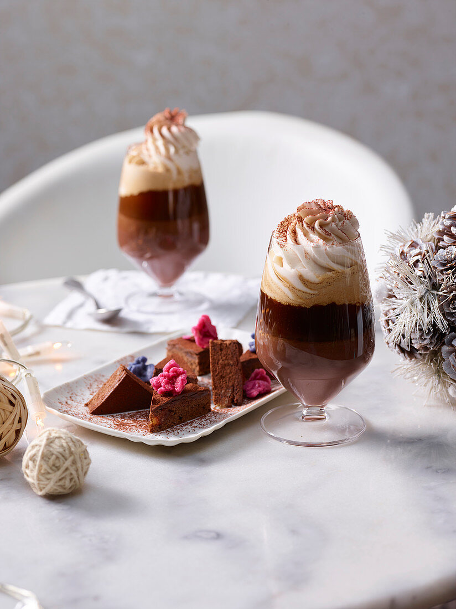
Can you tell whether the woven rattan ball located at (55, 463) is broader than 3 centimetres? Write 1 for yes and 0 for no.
1
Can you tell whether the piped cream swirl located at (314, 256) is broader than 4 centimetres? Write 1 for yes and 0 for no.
1
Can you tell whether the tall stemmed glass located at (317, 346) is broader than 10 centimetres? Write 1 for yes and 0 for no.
0
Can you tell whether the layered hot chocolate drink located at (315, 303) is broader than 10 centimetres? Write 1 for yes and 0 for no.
0
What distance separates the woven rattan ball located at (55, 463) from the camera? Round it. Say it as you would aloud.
Seventy centimetres.
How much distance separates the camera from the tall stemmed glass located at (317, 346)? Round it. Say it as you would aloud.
Seventy-five centimetres.
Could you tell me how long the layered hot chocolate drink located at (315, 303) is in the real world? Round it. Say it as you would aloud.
Fourteen centimetres.
